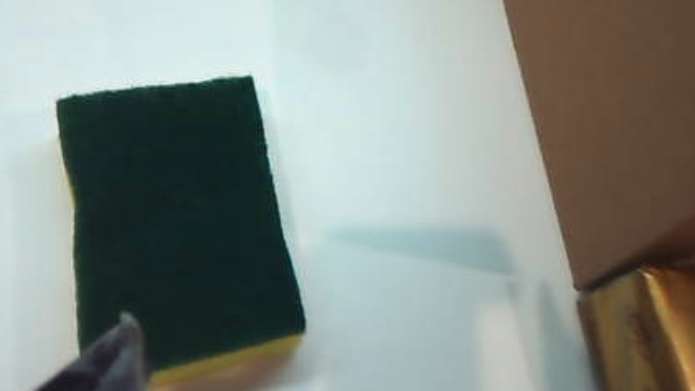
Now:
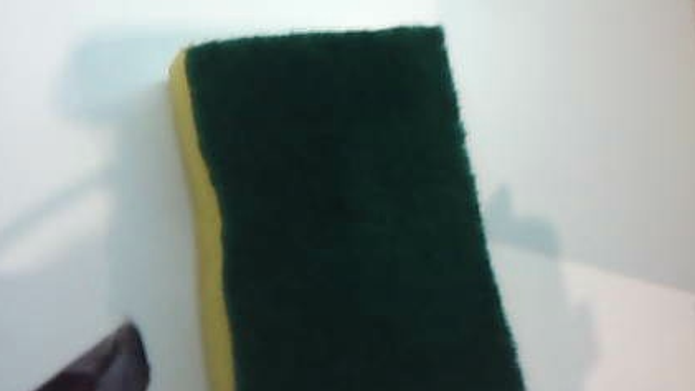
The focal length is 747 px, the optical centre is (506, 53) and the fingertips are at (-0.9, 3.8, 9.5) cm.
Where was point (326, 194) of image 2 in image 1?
[154, 191]
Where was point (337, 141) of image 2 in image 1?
[166, 156]
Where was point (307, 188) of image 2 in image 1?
[140, 189]
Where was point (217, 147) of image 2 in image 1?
[75, 164]
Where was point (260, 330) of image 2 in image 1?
[98, 281]
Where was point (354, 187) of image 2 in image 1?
[176, 186]
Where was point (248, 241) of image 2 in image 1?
[94, 225]
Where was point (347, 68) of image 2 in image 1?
[175, 107]
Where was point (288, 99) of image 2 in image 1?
[128, 130]
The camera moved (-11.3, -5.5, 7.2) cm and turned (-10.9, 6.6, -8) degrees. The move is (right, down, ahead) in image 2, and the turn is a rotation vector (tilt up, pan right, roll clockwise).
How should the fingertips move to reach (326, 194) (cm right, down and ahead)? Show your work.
Same point in image 1: (154, 191)
Lens distortion: small
With the camera's turn undone = (154, 191) rotated by (10.9, -6.6, 8) degrees = (40, -7)
Disparity in x = 40 - 326 = -286 px
Pixels from centre = 40 - 506 = -466 px
Depth = (focal length × move right - pixels from centre × move ahead) / disparity = (747 × (-11.3) - (-466) × 7.2) / (-286) = (-8441.1 - (-3355.2)) / (-286) = -5085.9 / (-286) = 17.8 cm
Right of the camera = (x - centre x) × depth / focal length = (326 - 506) × 17.8 / 747 = -4.3 cm
Down from the camera = (y - centre y) × depth / focal length = (194 - 53) × 17.8 / 747 = 3.4 cm
Offset = (right, down, depth) - fingertips = (-4.3, 3.4, 17.8) - (-0.9, 3.8, 9.5) = (-3.4, -0.4, 8.3) cm
Would closing now pinch that exact spot? no
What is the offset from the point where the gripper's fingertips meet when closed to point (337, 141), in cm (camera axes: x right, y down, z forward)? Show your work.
Same point in image 1: (166, 156)
Lens distortion: small
With the camera's turn undone = (166, 156) rotated by (10.9, -6.6, 8) degrees = (55, -42)
Disparity in x = 55 - 337 = -282 px
Pixels from centre = 55 - 506 = -451 px
Depth = (focal length × move right - pixels from centre × move ahead) / disparity = (747 × (-11.3) - (-451) × 7.2) / (-282) = (-8441.1 - (-3247.2)) / (-282) = -5193.9 / (-282) = 18.4 cm
Right of the camera = (x - centre x) × depth / focal length = (337 - 506) × 18.4 / 747 = -4.2 cm
Down from the camera = (y - centre y) × depth / focal length = (141 - 53) × 18.4 / 747 = 2.2 cm
Offset = (right, down, depth) - fingertips = (-4.2, 2.2, 18.4) - (-0.9, 3.8, 9.5) = (-3.3, -1.6, 8.9) cm
Would closing now pinch that exact spot? no
